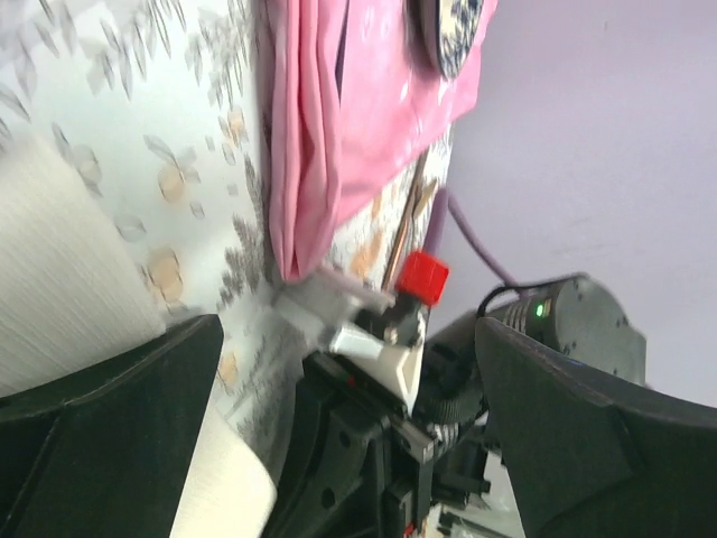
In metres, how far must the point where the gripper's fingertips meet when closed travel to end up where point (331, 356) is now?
0.08

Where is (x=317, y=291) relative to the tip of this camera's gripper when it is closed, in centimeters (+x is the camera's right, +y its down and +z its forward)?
(-1.2, -1.0, 3.1)

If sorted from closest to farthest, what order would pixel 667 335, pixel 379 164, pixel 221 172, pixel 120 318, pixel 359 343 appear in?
1. pixel 120 318
2. pixel 221 172
3. pixel 359 343
4. pixel 379 164
5. pixel 667 335

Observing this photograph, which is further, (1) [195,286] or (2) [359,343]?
(2) [359,343]

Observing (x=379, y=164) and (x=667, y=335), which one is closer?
(x=379, y=164)

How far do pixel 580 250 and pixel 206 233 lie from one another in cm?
62.5

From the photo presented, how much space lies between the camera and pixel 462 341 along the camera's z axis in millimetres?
263

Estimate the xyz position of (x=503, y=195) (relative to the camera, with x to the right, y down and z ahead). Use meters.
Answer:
(0.226, -0.113, 0.642)

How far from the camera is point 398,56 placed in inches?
10.51

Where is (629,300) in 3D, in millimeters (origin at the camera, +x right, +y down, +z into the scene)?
(410, 41, 639)

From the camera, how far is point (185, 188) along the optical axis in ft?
0.41

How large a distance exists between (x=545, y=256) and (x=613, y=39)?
29.0 cm

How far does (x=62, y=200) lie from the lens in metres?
0.09

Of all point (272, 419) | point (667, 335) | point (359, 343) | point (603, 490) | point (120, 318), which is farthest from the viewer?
point (667, 335)

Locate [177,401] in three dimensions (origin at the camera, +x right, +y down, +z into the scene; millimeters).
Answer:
(-45, 34, 115)

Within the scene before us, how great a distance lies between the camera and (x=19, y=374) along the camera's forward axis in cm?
9.0

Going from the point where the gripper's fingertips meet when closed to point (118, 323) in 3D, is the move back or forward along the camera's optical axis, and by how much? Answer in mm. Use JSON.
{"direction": "back", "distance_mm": 37}

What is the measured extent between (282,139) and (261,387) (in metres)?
0.12

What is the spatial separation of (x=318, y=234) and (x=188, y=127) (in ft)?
0.23

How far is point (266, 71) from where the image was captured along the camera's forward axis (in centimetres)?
14.8

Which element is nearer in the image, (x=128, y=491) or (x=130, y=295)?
(x=128, y=491)

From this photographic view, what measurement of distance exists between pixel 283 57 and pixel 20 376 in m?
0.11

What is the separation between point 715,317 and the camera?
0.60 meters

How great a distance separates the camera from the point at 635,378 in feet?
0.67

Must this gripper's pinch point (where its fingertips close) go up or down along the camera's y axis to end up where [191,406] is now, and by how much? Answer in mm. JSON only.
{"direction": "down", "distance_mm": 20}

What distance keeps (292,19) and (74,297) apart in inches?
3.98

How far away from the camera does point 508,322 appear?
0.22m
